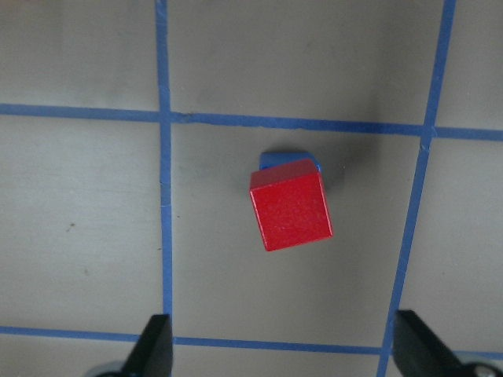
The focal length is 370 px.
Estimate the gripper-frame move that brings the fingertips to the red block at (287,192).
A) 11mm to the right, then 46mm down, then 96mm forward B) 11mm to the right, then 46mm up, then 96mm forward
B
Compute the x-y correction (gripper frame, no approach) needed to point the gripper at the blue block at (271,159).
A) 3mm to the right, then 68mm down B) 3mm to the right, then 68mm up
B
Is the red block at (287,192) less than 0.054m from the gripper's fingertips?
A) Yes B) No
B
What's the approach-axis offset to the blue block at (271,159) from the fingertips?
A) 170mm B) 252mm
A
